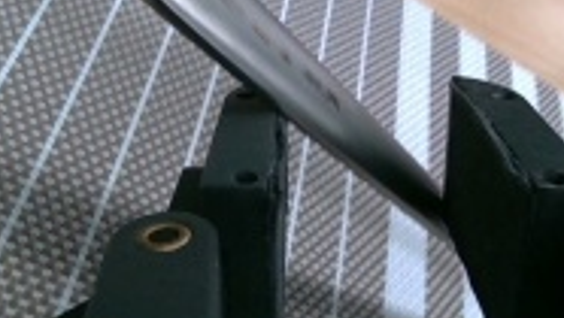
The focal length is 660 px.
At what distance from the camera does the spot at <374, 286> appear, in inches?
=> It's about 5.8 inches away.
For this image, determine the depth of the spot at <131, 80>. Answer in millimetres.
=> It's 140 millimetres away.
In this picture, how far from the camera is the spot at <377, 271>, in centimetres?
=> It's about 15.0 centimetres away.
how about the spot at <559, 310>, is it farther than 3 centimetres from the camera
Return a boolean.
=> True
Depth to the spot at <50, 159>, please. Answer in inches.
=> I'd estimate 4.9 inches.
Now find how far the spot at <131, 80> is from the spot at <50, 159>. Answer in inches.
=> It's about 1.0 inches.
